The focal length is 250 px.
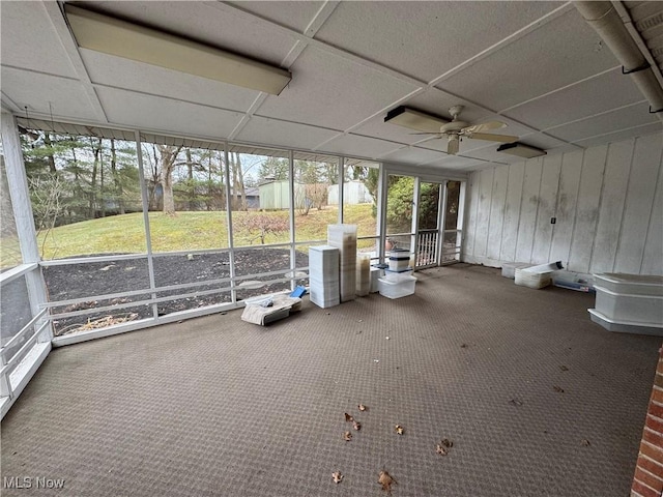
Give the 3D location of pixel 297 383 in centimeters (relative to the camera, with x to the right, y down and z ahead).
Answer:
(-28, 112, 205)

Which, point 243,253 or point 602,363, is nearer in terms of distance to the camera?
point 602,363

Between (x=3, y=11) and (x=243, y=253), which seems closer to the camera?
(x=3, y=11)

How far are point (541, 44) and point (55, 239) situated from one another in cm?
457

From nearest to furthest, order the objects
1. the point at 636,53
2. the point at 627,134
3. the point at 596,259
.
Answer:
the point at 636,53 → the point at 627,134 → the point at 596,259

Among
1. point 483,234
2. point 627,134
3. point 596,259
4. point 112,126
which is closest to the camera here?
point 112,126

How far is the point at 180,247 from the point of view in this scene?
3.38 m

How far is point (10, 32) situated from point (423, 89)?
254 centimetres

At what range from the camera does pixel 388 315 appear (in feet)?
11.1

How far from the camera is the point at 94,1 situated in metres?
1.16

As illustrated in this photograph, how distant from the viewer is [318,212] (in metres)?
4.54

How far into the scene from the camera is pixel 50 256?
264cm

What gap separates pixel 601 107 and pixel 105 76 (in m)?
4.35

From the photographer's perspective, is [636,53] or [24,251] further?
[24,251]

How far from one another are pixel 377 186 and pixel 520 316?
3.30 meters

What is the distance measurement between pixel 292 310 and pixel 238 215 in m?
1.63

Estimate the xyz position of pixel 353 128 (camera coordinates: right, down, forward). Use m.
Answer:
(0.26, -1.42, 2.93)

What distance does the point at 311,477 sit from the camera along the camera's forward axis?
4.41ft

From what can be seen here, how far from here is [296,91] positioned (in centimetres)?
203

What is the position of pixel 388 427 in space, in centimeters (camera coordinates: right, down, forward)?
(38, 119, 165)

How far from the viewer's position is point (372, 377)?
83.7 inches

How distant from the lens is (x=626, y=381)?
2020 mm

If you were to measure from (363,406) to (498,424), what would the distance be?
91 cm
